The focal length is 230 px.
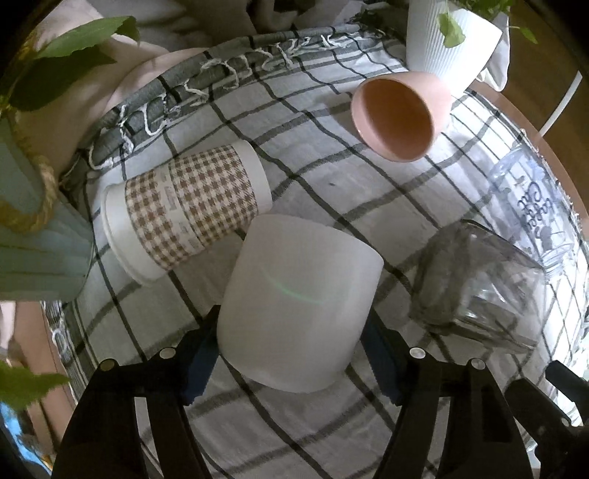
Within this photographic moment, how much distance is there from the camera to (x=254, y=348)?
0.243 ft

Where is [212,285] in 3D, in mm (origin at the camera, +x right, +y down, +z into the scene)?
(-54, 24, 146)

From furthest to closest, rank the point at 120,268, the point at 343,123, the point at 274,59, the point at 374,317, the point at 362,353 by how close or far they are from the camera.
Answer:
the point at 274,59
the point at 343,123
the point at 120,268
the point at 362,353
the point at 374,317

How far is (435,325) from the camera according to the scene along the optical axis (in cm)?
10.1

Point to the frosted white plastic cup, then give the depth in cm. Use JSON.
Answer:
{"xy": [298, 312], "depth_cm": 7.5}

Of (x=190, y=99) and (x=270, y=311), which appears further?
(x=190, y=99)

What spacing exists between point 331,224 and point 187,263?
107 millimetres

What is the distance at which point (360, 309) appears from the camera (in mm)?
85

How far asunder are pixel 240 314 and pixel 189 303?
83 millimetres

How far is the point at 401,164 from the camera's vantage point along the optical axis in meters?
0.171

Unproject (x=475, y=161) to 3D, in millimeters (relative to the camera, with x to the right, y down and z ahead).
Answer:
(201, -97, 174)

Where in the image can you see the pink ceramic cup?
[400,114]

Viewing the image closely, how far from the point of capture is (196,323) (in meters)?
0.138

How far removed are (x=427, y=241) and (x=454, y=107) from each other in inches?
9.21

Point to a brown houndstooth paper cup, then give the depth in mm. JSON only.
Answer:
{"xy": [184, 210], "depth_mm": 106}

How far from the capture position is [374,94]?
5.69 inches

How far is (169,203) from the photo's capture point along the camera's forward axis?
0.102 metres

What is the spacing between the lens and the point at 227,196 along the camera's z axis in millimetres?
115

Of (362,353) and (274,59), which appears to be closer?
(362,353)

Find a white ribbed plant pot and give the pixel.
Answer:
(445, 52)

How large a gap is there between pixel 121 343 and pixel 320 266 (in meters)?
0.172
